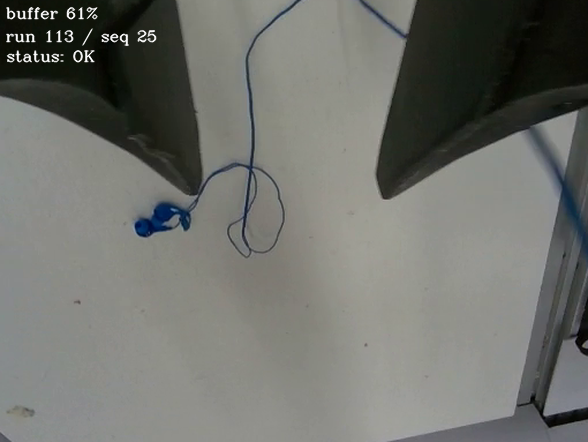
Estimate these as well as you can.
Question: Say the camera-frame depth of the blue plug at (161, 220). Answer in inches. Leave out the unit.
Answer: 15.5

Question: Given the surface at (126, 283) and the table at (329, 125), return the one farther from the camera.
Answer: surface at (126, 283)

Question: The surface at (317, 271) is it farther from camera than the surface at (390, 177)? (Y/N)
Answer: Y

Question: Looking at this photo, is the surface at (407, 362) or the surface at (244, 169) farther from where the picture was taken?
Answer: surface at (407, 362)

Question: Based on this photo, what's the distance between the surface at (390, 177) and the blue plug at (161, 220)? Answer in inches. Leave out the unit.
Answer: 11.5

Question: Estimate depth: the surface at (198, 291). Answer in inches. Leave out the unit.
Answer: 18.1

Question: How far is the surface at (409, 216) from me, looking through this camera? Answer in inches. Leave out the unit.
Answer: 17.3

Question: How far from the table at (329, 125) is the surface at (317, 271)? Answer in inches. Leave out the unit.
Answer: 6.3

